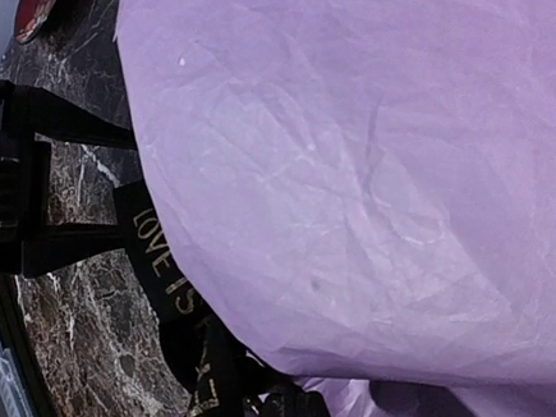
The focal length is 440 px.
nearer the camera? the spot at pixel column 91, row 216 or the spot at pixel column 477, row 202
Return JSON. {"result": "spot at pixel column 477, row 202"}
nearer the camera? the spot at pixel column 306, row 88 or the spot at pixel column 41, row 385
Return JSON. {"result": "spot at pixel column 306, row 88"}
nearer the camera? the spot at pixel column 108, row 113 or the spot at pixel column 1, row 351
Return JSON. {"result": "spot at pixel column 108, row 113"}
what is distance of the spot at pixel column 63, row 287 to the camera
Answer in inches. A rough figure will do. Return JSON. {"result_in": 13}
